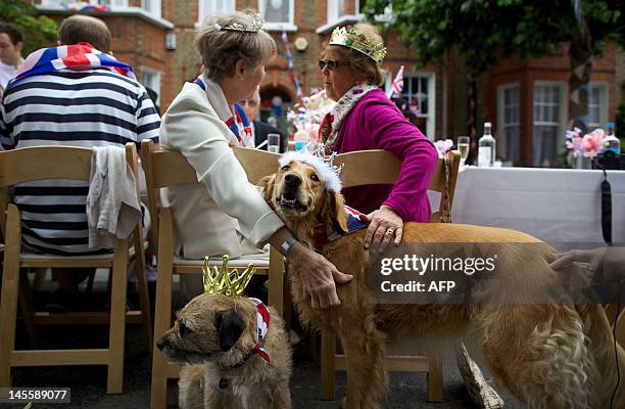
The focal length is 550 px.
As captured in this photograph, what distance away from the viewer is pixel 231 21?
8.68 ft

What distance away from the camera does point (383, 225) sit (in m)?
2.07

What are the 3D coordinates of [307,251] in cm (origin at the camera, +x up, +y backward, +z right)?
(-17, -206, -2)

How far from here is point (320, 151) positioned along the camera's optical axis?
2379 millimetres

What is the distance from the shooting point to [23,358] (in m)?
2.57

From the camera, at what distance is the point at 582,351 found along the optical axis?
5.87 ft

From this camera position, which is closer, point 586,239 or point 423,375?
point 423,375

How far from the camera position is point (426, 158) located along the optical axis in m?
2.25

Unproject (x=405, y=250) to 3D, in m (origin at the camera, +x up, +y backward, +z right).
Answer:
(-0.17, -2.02, 0.34)

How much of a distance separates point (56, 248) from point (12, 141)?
790 mm

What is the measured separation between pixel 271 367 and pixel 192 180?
877 millimetres

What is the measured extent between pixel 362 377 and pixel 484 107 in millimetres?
15300

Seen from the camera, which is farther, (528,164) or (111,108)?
(528,164)

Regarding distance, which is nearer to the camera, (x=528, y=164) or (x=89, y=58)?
(x=89, y=58)

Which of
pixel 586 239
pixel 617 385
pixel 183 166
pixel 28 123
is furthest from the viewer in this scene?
pixel 586 239

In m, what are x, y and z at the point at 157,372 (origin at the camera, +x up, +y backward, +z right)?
(-0.74, -2.45, -0.68)

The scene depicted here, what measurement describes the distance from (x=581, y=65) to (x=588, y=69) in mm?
162

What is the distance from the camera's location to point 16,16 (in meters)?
9.89

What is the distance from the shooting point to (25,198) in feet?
9.36

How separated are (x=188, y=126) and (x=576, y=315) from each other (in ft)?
5.42

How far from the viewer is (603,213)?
3727 mm

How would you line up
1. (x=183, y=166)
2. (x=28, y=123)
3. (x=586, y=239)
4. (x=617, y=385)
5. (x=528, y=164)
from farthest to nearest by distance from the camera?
(x=528, y=164)
(x=586, y=239)
(x=28, y=123)
(x=183, y=166)
(x=617, y=385)

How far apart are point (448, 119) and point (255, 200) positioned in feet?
47.4
